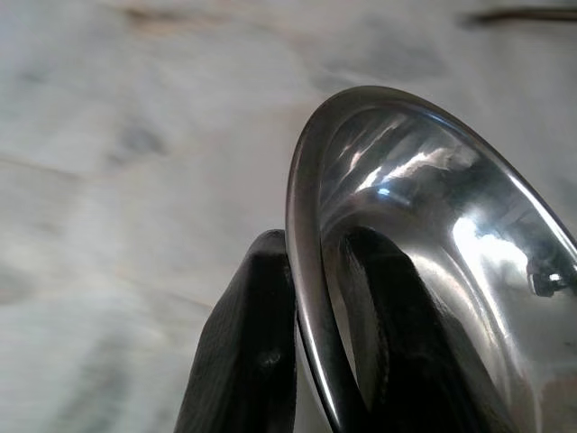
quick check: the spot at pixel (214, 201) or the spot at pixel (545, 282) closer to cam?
spot at pixel (545, 282)
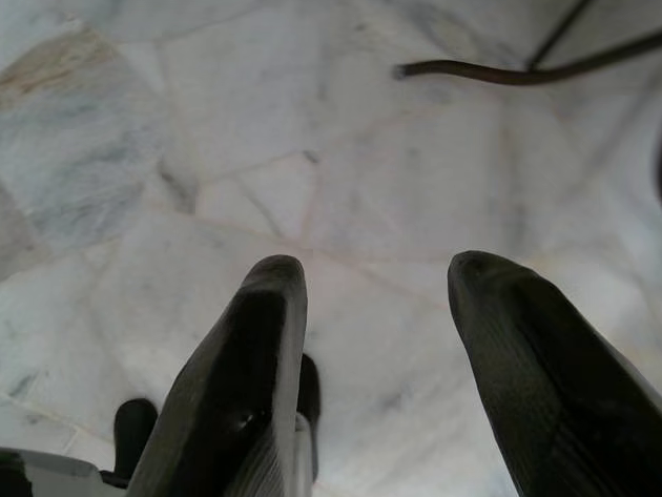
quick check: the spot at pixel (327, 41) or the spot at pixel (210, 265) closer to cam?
spot at pixel (210, 265)
